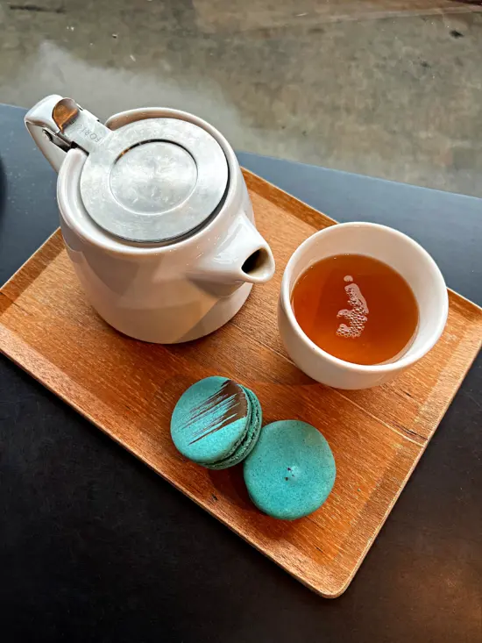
The real-world width of the turquoise macaron at (289, 470) is close to 47 millimeters.
The physical width of the teapot body comes out to 111 millimeters.
Measured along its longest side, the metal lid at (141, 170) is about 101 millimeters.
The breadth of the white cup rim is about 81 millimeters.
Seen from the camera, the turquoise macaron at (289, 470) lies at a depth of 441 millimeters.
By my estimate, the teapot body is 416 millimeters from the camera.
Width-wise, the ceramic teacup comes in at 86 millimeters.
